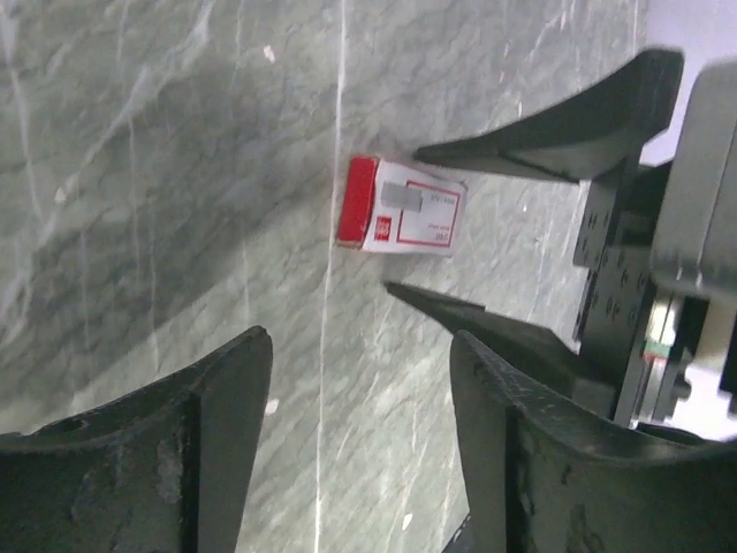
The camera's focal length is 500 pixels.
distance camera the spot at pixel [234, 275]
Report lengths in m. ~0.174 m
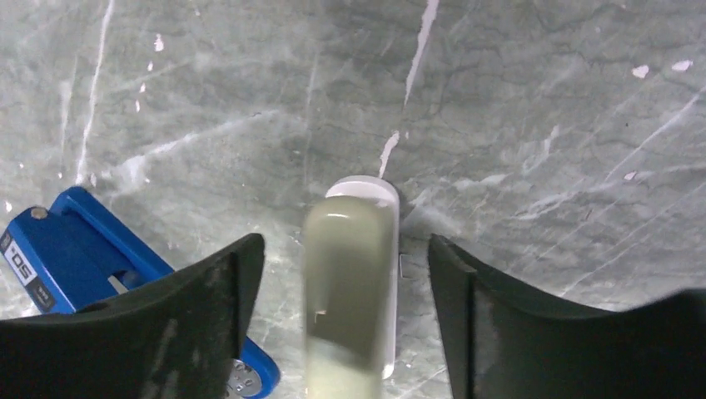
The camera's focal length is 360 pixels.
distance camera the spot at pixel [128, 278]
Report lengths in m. ~0.180 m
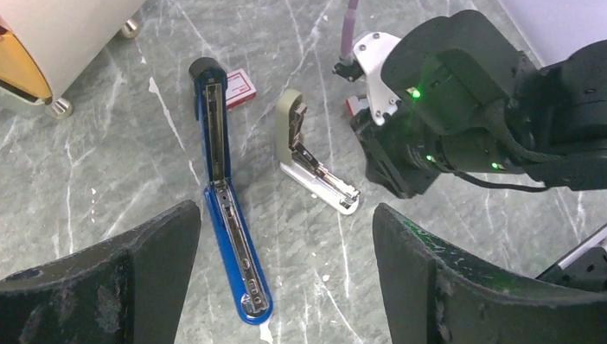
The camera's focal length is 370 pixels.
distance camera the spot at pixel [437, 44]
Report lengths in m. ~0.233 m
